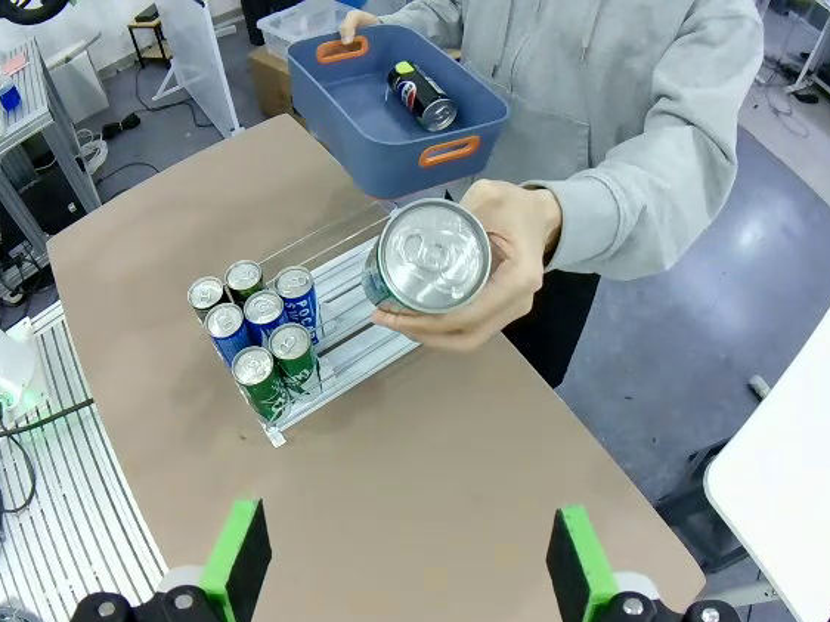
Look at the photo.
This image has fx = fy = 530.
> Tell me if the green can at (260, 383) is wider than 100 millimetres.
No
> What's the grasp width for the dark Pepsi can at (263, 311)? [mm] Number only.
51
